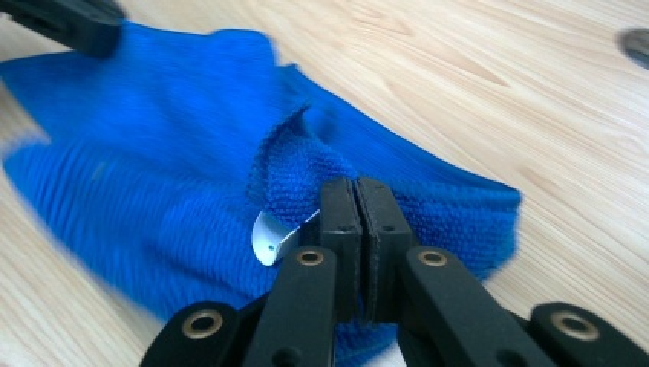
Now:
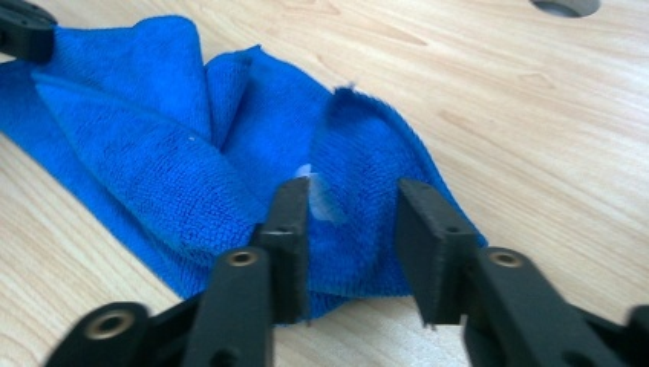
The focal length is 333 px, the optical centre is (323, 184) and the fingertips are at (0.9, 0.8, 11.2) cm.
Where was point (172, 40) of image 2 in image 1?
[250, 59]
